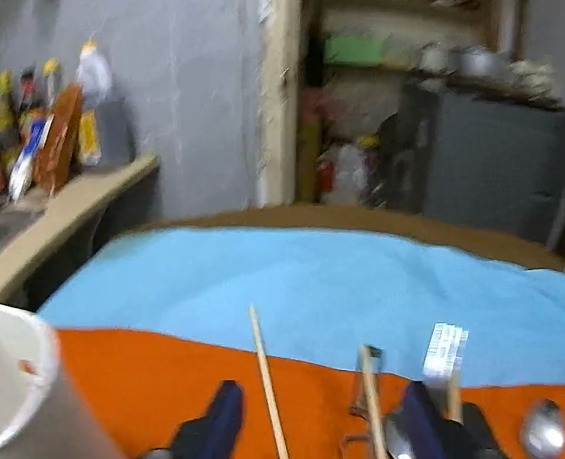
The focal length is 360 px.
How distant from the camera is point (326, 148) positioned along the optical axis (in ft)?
5.46

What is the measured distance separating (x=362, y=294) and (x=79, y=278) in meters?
0.27

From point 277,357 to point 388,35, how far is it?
188.5 centimetres

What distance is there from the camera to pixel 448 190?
97.3 cm

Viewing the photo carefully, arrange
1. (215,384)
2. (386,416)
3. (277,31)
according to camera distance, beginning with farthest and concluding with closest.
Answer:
(277,31) → (215,384) → (386,416)

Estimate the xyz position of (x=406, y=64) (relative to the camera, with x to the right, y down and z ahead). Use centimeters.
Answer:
(59.8, -87.5, 163.9)

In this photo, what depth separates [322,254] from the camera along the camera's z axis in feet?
1.05

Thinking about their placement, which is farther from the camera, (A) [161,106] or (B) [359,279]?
(A) [161,106]

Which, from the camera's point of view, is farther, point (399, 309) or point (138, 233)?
point (138, 233)

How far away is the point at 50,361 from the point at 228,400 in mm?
55

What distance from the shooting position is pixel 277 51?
0.58 m

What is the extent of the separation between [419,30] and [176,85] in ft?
5.06

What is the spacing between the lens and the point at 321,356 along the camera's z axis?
0.23 m

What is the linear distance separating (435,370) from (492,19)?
186.2cm

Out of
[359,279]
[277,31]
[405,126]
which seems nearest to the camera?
[359,279]

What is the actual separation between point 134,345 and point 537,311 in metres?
0.34

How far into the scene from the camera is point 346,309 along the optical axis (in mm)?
267

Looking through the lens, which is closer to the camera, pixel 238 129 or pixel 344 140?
pixel 238 129

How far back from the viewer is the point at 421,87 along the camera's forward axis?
3.377 feet

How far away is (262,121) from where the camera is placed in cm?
63.4

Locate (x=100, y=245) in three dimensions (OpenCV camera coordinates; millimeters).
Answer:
(-446, 22, 806)

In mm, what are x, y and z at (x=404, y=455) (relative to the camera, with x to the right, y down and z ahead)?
(66, 122, 161)

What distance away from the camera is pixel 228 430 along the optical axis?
90mm
